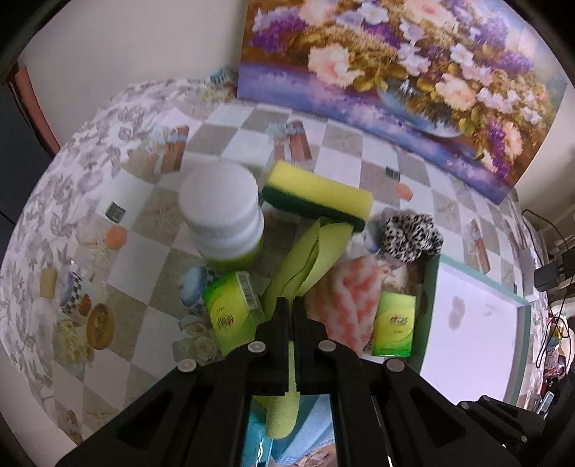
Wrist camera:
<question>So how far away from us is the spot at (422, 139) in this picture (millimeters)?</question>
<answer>294mm</answer>
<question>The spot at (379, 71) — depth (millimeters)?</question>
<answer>231mm</answer>
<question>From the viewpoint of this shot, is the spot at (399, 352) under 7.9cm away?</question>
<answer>no</answer>
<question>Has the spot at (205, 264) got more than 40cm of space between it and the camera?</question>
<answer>no</answer>
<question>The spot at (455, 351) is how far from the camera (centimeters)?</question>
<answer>19.2cm</answer>
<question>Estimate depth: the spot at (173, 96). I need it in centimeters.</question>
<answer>32.1cm</answer>
